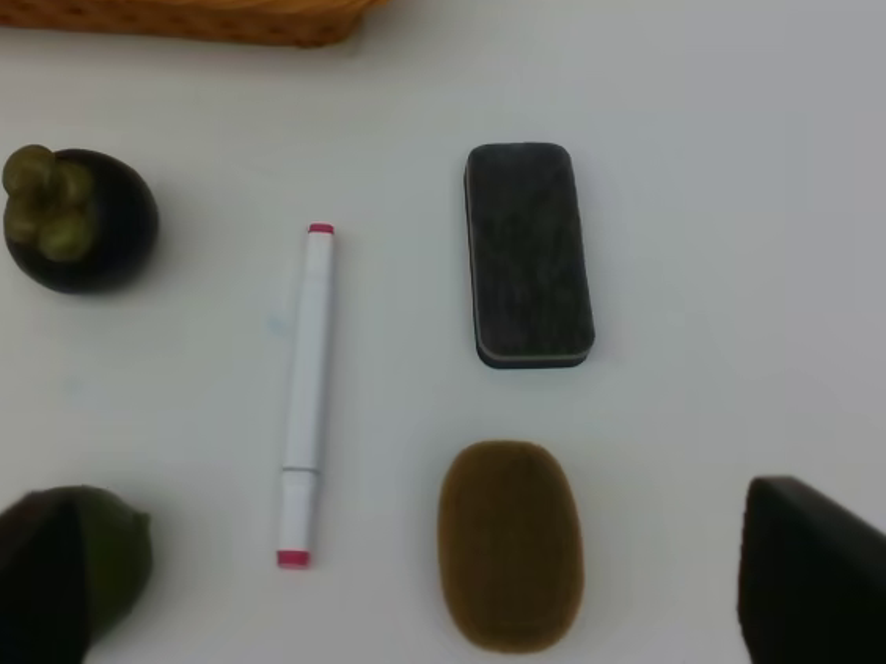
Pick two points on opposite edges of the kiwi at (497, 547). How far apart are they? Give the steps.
Actual size ≈ 5.3 cm
Endpoints: (438, 551), (582, 543)
Apparent size = √((582 - 438)² + (551 - 543)²) = 144 px
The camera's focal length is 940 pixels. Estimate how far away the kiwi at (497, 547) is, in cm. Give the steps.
Depth = focal length × actual size / apparent size = 940 × 5.3 / 144 = 34.6 cm
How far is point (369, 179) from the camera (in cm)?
45.5
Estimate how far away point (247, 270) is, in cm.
43.2
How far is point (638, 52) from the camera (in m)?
0.49
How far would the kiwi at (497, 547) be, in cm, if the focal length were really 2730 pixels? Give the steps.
Depth = focal length × actual size / apparent size = 2730 × 5.3 / 144 = 100.5 cm
